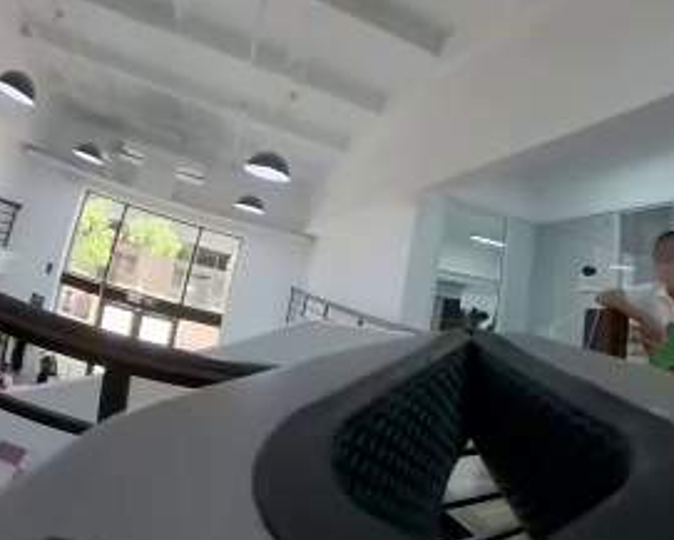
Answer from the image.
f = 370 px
Operator: Are the camera and pixel (481, 3) separated by more than 1 m? True or false?
Robot: true
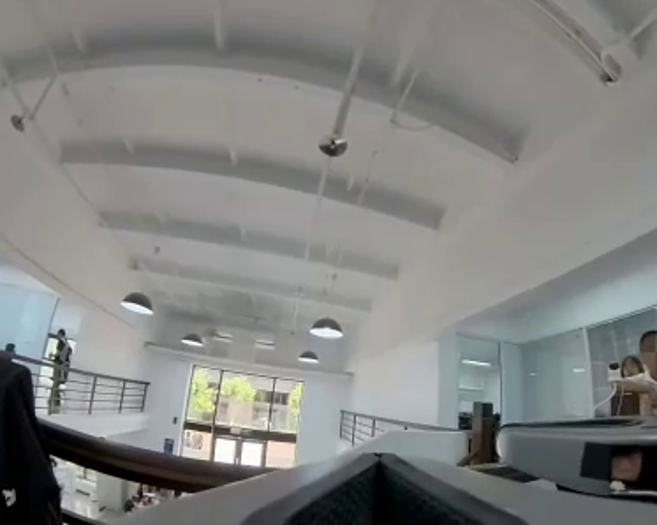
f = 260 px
Operator: Are the camera and pixel (427, 164) separated by more than 7.1 m? True or false?
Robot: false
